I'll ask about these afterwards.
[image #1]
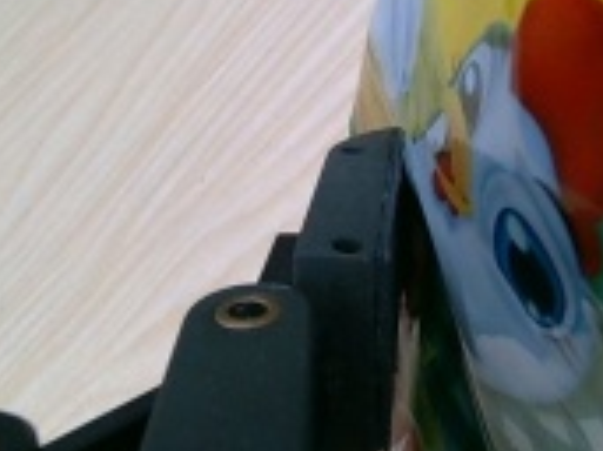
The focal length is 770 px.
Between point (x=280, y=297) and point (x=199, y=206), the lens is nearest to point (x=280, y=297).
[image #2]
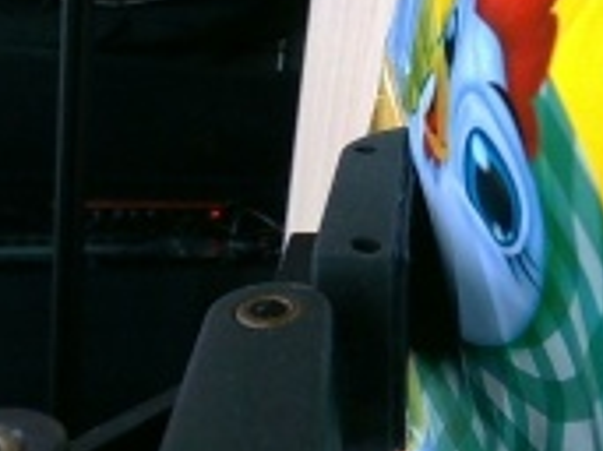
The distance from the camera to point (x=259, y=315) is three inches.
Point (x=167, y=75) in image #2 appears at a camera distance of seventy-three inches.
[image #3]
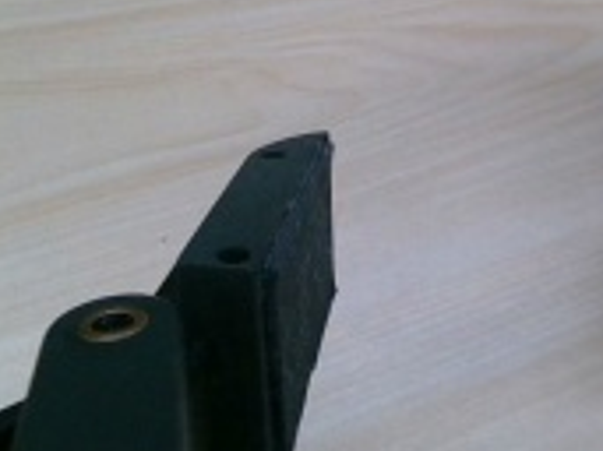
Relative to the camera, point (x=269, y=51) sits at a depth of ten inches.
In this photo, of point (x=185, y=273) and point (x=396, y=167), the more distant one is point (x=396, y=167).
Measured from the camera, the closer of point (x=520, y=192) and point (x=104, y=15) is point (x=520, y=192).
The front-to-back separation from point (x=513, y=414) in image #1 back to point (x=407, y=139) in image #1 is one inch.
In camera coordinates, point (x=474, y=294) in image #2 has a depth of three inches.
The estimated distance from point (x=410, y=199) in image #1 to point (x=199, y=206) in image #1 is seven inches.
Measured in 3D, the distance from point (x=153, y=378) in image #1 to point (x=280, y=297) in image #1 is seven inches.
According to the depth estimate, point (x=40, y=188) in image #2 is seventy-two inches from the camera.
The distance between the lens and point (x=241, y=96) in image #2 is seventy-five inches.
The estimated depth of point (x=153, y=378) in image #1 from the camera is nine inches.
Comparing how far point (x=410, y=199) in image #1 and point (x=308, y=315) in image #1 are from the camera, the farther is point (x=410, y=199) in image #1.
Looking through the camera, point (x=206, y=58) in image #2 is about seventy-seven inches away.
